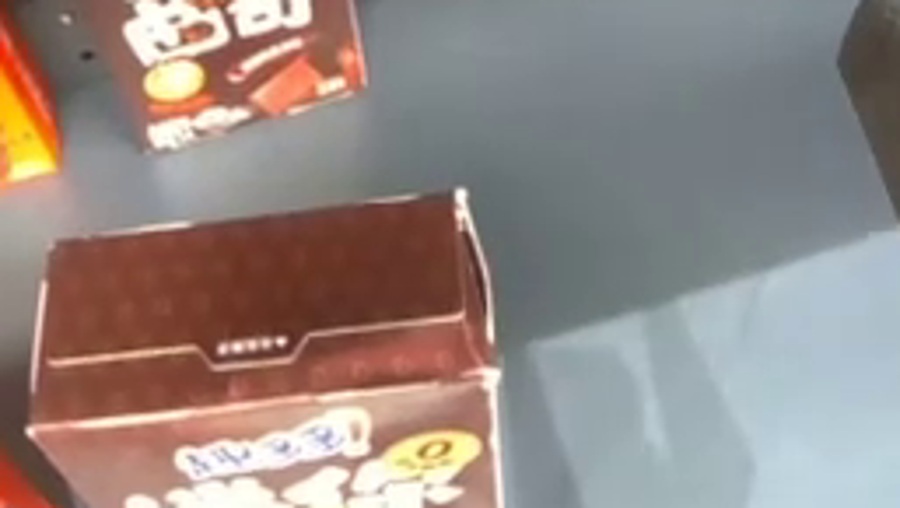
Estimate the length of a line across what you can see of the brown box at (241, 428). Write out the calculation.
Real size ~ 8.6 cm
Endpoints: (46, 452), (498, 397)
Size in the image = sqrt((498 - 46)**2 + (452 - 397)**2) = 455 px
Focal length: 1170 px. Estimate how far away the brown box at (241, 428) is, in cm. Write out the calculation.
Distance from the camera = focal length * real size / size in the image = 1170 * 8.6 / 455 = 22.1 cm
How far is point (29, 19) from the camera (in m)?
0.450
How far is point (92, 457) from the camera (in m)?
0.225
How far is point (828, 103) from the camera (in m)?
0.421
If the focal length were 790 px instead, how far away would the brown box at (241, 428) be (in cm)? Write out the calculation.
Distance from the camera = focal length * real size / size in the image = 790 * 8.6 / 455 = 14.9 cm
